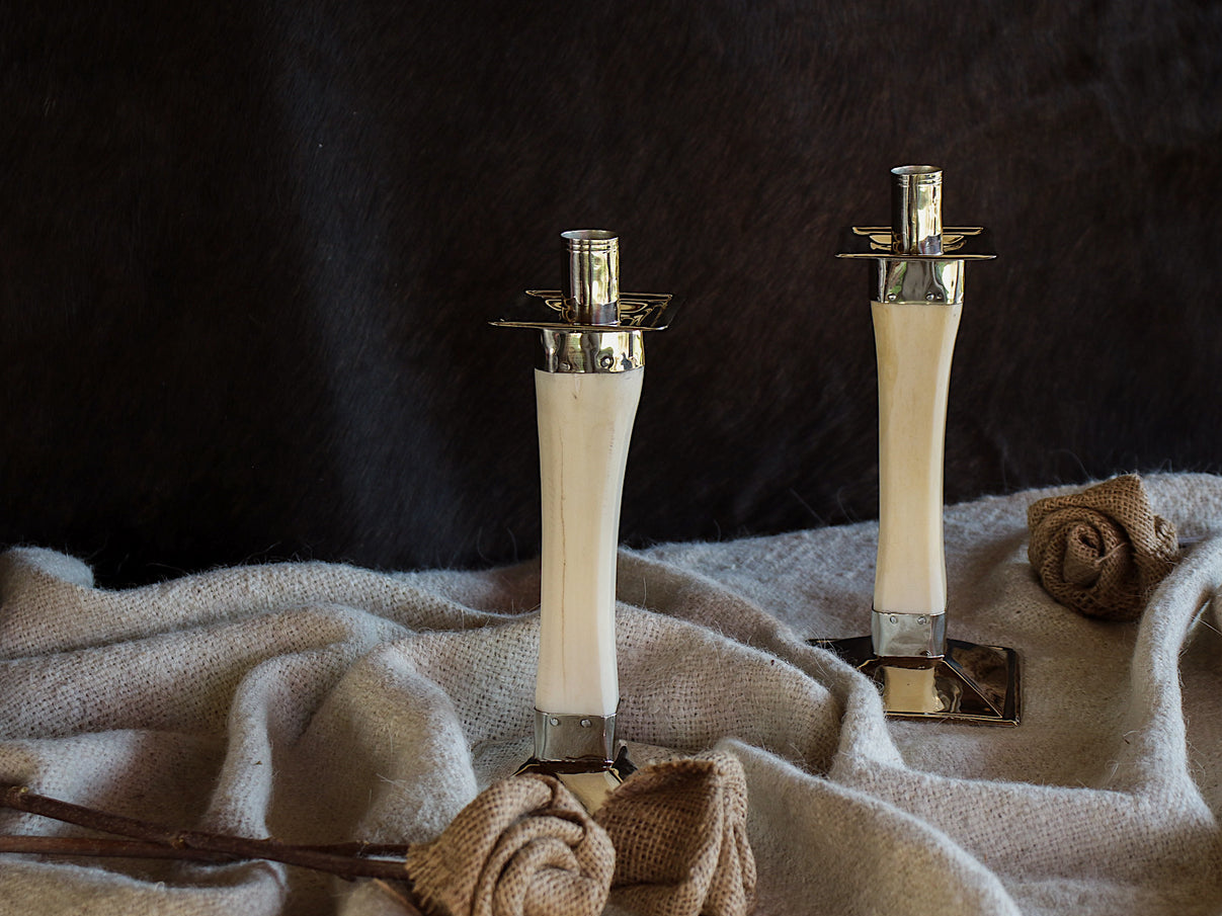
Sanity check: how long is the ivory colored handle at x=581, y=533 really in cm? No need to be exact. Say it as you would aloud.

fourteen centimetres

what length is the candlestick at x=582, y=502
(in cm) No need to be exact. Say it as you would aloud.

twenty-four centimetres

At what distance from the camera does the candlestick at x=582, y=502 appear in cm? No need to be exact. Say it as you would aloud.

ninety-two centimetres

